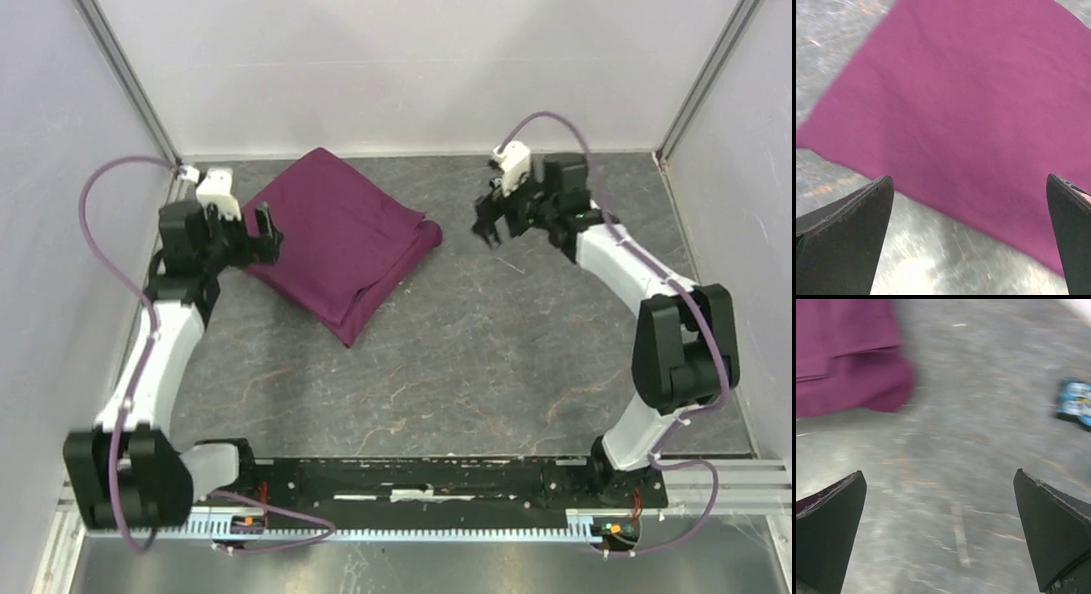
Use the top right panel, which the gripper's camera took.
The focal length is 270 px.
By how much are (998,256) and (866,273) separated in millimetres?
245

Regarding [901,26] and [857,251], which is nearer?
[857,251]

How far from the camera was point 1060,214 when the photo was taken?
12.0 centimetres

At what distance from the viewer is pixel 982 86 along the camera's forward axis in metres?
0.311

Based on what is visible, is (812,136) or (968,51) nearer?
(812,136)

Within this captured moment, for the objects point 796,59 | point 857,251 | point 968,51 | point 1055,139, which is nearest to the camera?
point 857,251

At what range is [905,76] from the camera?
0.305 metres

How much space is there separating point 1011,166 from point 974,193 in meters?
0.055

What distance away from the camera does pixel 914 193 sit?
252mm

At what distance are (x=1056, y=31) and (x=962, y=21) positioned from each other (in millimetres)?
119

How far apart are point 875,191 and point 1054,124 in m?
0.245

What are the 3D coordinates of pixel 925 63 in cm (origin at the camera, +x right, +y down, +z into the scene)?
(-2.0, -9.7, 31.2)

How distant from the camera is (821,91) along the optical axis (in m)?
0.374

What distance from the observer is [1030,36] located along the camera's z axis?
1.060ft

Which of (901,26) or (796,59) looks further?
(796,59)

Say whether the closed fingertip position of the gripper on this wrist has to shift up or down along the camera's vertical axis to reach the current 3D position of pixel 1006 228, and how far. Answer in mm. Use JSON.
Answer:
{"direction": "down", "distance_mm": 60}

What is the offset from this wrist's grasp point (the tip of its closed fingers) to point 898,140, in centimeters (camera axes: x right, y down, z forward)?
(-5.9, -2.6, 12.7)

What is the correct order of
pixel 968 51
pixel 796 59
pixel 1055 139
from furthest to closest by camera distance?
pixel 796 59 → pixel 968 51 → pixel 1055 139

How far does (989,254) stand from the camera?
1.059 feet

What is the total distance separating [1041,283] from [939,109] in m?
0.245

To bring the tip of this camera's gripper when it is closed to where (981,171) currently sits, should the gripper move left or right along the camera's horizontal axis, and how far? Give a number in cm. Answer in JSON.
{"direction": "right", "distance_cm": 2.6}

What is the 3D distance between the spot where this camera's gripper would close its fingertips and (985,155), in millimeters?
142

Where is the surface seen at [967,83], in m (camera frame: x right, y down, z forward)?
(0.029, -0.075, 0.311)

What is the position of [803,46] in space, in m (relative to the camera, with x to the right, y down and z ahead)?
(-0.194, -0.141, 0.392)

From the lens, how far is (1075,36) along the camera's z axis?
0.320m

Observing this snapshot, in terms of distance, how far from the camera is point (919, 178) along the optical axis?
0.259 metres

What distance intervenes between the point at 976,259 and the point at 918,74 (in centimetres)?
23.1
